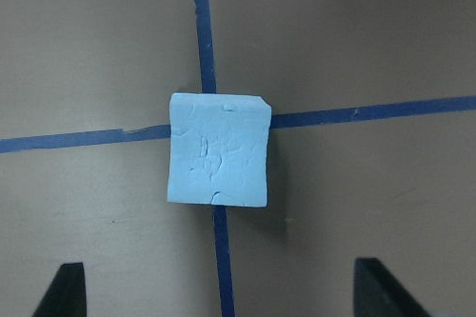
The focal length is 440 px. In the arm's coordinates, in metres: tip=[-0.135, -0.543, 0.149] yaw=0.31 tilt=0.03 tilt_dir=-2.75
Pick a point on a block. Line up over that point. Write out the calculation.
Block: pixel (219, 129)
Going straight down, the gripper lands at: (210, 190)
Gap right in the picture ~ 0.006 m
Gap up in the picture ~ 0.036 m
Picture right, in the arm's axes = (cos(yaw), sin(yaw)) = (cos(0.31), sin(0.31)) = (0.952, 0.305)
Picture up, in the arm's axes = (-sin(yaw), cos(yaw)) = (-0.305, 0.952)
Move = gap right * picture right + gap up * picture up = 0.006 * (0.952, 0.305) + 0.036 * (-0.305, 0.952) = (-0.005, 0.036) m
Goal = tip + move = (-0.135, -0.543) + (-0.005, 0.036) = (-0.140, -0.507) m
Distance to move = sqrt((-0.005)**2 + 0.036**2) = 0.036 m
Lined up before the move (within 0.02 m)? 0.036 >= 0.02, so no
